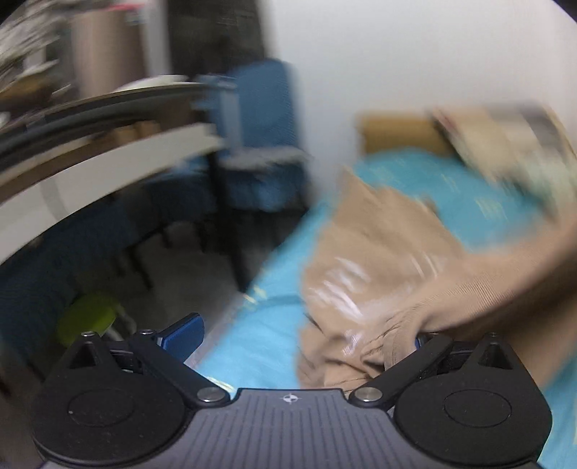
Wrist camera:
Q1. the spot at (260, 48) or the spot at (222, 229) nearer to camera
A1. spot at (222, 229)

Q2. depth from camera for the spot at (62, 268)
(Unit: centimetres)
A2. 79.0

Q3. The spot at (297, 72) closer than 66 centimetres to the lens? Answer yes or no.
A3. no

